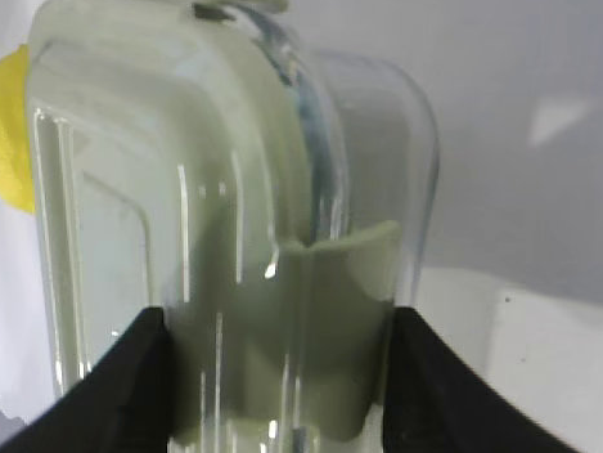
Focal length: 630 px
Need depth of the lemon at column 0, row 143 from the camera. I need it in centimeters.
24.4 centimeters
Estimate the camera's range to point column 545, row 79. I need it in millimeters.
119 millimeters
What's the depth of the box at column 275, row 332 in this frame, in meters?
0.096 meters
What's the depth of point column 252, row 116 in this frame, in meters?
0.091 meters
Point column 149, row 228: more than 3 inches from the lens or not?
Yes
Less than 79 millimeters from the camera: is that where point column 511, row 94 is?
No
